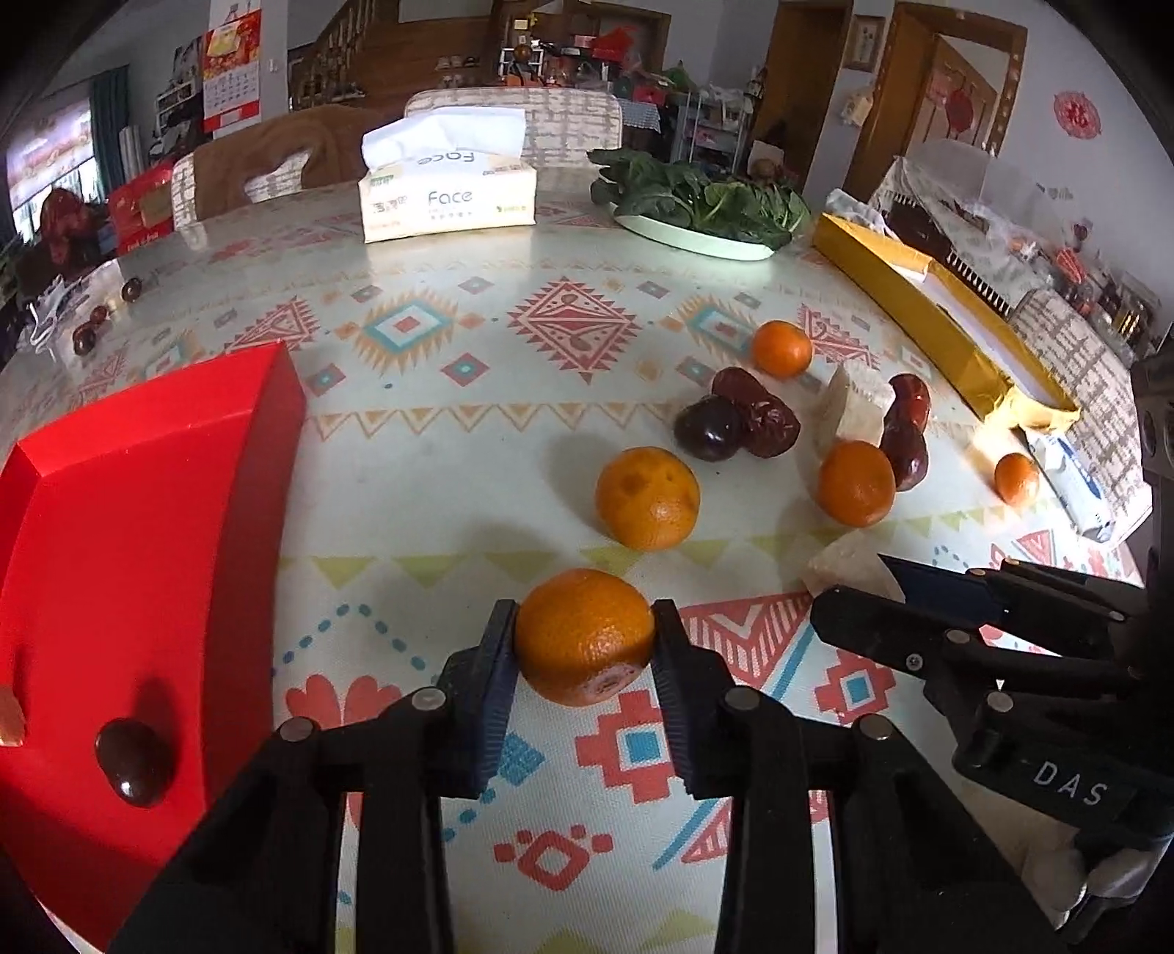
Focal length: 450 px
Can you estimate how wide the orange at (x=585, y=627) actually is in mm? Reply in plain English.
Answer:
My estimate is 34 mm.
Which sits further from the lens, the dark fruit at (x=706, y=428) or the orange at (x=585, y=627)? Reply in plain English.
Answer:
That would be the dark fruit.
